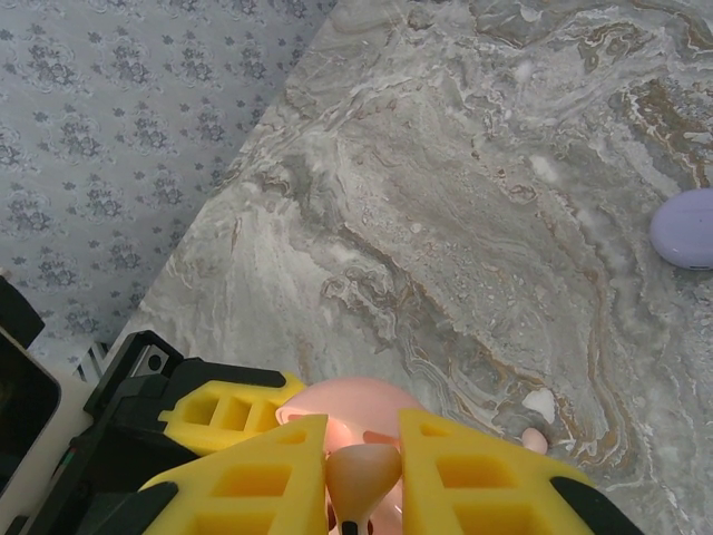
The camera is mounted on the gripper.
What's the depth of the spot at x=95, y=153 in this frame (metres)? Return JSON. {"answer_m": 0.570}
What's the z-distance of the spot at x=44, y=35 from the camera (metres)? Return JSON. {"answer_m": 0.494}
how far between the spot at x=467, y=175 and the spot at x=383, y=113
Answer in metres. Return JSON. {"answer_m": 0.150}
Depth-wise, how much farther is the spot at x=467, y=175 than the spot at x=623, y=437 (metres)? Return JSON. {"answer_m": 0.136}
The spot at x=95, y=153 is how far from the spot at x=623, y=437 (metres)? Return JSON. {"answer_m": 0.645}
